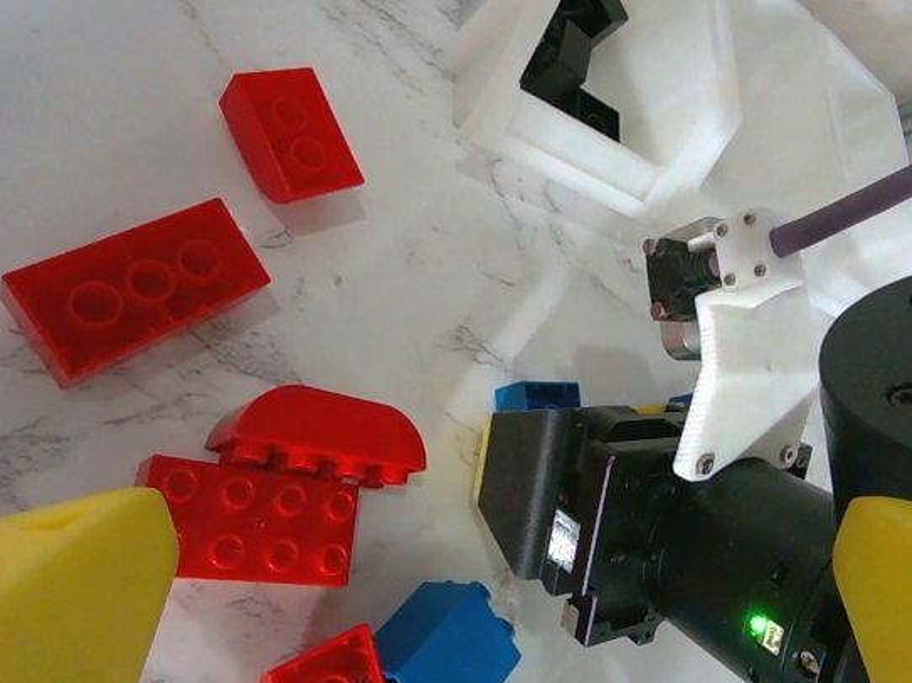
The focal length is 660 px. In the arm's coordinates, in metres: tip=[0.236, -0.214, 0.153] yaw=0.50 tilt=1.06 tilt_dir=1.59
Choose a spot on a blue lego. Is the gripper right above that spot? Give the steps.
Blue lego: pixel (448, 651)
Spot straight below the gripper: (224, 544)
Gap right in the picture ≈ 0.069 m
Gap up in the picture ≈ -0.030 m
Picture right, in the arm's axes = (cos(yaw), sin(yaw)) = (cos(0.50), sin(0.50)) = (0.878, 0.479)
Picture up, in the arm's axes = (-sin(yaw), cos(yaw)) = (-0.479, 0.878)
Move = gap right · picture right + gap up · picture up = 0.069 · (0.878, 0.479) + (-0.030) · (-0.479, 0.878) = (0.075, 0.007) m
Target = tip + move = (0.236, -0.214) + (0.075, 0.007) = (0.311, -0.207) m
Length of the move = √(0.075² + 0.007²) = 0.075 m
Lined up (within 0.02 m)? 0.075 ≥ 0.02, so no
